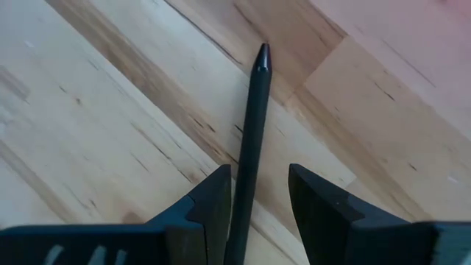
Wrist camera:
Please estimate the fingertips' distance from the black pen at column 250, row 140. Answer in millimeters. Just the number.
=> 18
